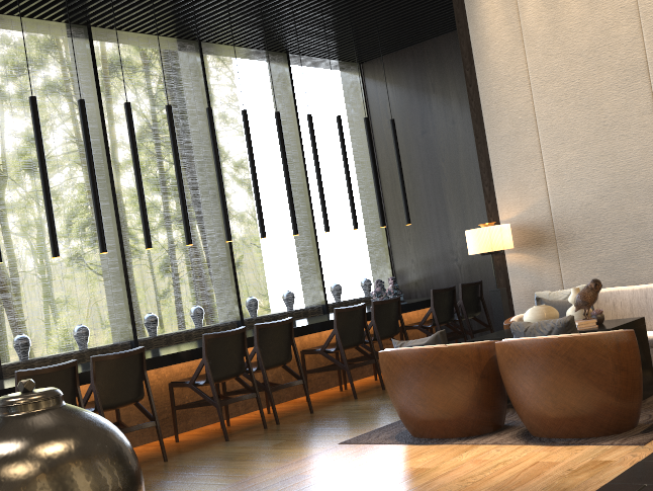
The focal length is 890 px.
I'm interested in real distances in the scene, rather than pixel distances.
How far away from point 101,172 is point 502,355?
16.5ft

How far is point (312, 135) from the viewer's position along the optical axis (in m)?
9.43

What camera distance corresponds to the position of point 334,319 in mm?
8050

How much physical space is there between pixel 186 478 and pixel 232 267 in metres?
4.52

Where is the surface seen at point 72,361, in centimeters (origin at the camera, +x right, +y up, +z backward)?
(-168, -77, -582)

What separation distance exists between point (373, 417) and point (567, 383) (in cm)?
221

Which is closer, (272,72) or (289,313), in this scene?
(289,313)

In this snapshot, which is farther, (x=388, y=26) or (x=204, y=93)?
(x=388, y=26)

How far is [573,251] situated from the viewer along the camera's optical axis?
24.4 feet

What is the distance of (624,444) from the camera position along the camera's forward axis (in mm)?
4730

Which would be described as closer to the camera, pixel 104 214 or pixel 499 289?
pixel 499 289

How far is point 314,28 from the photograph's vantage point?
10.3 metres

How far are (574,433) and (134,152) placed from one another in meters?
4.33

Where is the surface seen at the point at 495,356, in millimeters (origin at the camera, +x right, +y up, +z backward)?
(1037, -684, -5534)

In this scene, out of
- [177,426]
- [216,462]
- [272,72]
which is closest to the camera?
[216,462]

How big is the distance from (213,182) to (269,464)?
489cm

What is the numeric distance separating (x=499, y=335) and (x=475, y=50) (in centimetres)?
280

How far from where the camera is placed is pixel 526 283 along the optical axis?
7.72m

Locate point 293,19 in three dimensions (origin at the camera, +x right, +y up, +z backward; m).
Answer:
(-0.36, 2.46, -9.81)

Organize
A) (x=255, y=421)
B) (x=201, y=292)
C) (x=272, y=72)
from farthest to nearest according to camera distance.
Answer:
(x=272, y=72) > (x=201, y=292) > (x=255, y=421)

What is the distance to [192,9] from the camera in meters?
8.87

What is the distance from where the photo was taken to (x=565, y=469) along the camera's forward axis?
4.41 m

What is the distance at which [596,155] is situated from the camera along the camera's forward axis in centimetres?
726
